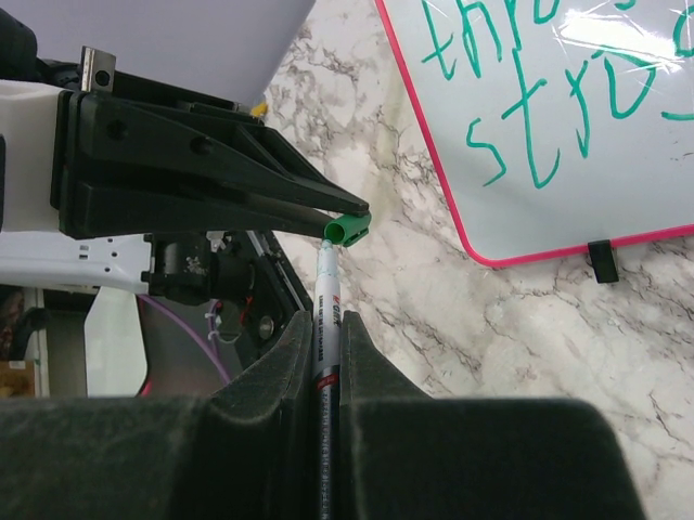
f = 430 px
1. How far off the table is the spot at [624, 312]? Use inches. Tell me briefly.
Relative to the table, the height of the spot at [624, 312] is 0.0 inches.
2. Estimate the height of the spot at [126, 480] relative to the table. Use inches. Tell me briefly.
Measured up from the table, the spot at [126, 480] is at 13.0 inches.
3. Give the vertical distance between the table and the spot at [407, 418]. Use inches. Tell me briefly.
The spot at [407, 418] is 12.4 inches above the table.
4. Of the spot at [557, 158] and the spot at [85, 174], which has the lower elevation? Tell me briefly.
Of the spot at [557, 158] and the spot at [85, 174], the spot at [557, 158] is lower.
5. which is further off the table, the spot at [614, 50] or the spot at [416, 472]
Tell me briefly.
Of the spot at [614, 50] and the spot at [416, 472], the spot at [416, 472] is higher.
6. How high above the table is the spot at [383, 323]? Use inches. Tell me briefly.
Relative to the table, the height of the spot at [383, 323] is 0.0 inches.
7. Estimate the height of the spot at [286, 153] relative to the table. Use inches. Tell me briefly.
Relative to the table, the height of the spot at [286, 153] is 8.4 inches.
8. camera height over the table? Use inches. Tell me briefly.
The lens's height over the table is 13.6 inches.
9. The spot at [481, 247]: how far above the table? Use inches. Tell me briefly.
The spot at [481, 247] is 1.3 inches above the table.
